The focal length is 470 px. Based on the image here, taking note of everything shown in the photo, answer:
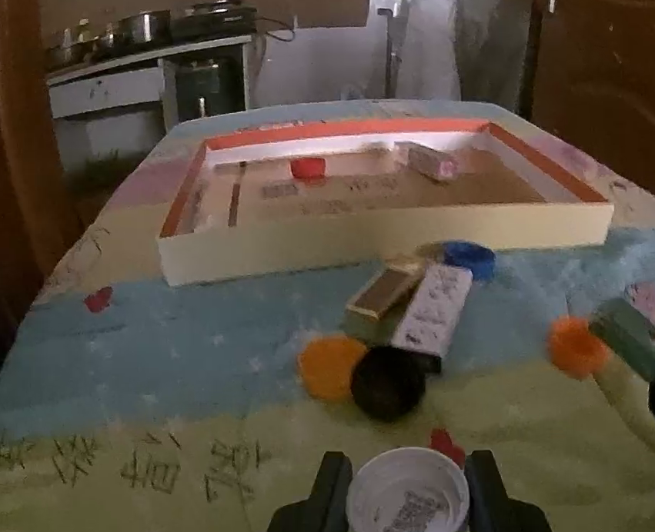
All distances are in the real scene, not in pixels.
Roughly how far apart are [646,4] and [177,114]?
1649 mm

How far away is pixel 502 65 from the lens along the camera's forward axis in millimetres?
1516

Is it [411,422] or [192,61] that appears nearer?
[411,422]

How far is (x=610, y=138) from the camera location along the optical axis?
840 mm

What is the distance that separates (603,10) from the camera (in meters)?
0.795

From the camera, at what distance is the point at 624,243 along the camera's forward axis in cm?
30.2

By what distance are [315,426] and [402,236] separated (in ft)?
0.456

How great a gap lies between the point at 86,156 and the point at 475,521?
2.241 meters

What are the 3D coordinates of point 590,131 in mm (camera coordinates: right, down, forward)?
(569, -327, 916)

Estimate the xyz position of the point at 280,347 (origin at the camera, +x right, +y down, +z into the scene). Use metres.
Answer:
(-0.023, 0.039, 0.226)

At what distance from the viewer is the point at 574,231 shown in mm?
292

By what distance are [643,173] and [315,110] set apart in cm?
60.5

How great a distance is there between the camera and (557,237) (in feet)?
0.959

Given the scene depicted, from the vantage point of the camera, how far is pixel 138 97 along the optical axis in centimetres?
165.2

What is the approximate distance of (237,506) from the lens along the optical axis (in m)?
0.150

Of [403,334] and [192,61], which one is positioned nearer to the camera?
[403,334]

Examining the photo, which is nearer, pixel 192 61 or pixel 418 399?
pixel 418 399

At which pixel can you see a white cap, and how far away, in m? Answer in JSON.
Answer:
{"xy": [409, 506], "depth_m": 0.101}
